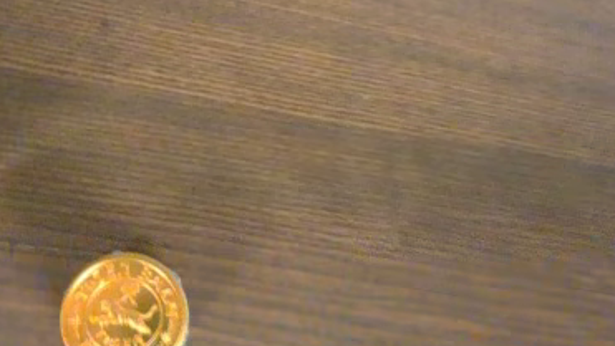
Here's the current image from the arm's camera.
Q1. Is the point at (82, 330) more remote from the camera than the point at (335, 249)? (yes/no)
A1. No.

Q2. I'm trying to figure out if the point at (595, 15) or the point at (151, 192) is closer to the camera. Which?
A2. The point at (151, 192).

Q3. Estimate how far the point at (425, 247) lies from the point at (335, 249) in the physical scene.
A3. 4.2 cm.

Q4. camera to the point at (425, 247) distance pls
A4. 24.7 cm.

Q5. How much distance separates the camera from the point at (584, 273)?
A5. 26.3 cm.

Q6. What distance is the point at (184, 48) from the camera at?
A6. 24.5 cm.

